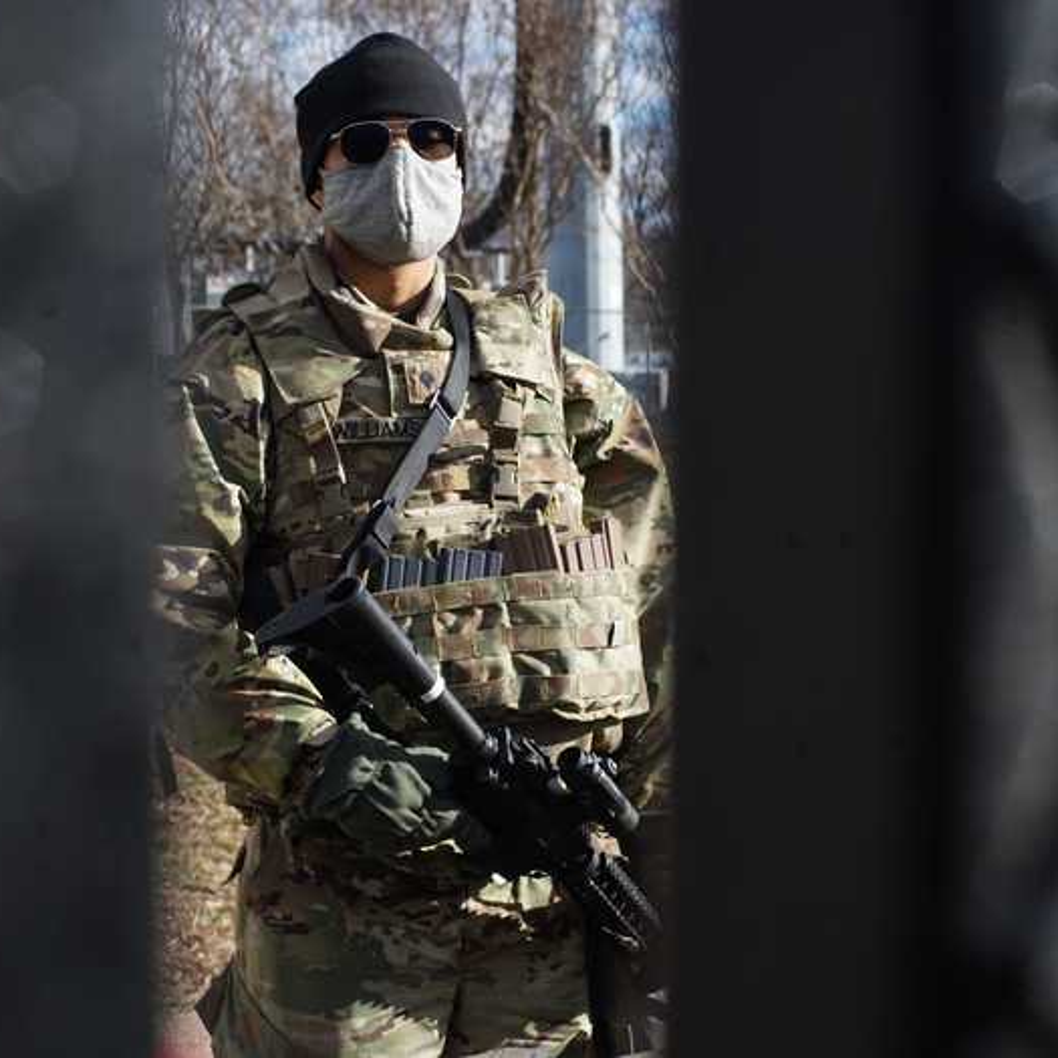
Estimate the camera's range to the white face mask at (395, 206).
Roughly 328.4 centimetres.
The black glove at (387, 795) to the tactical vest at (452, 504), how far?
It comes to 33.9 centimetres.
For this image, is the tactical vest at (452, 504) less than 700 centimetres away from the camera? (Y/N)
Y
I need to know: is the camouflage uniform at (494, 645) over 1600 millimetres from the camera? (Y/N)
Y
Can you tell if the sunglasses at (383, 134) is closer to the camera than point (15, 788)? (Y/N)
N
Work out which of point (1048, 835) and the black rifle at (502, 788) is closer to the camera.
I'd say point (1048, 835).
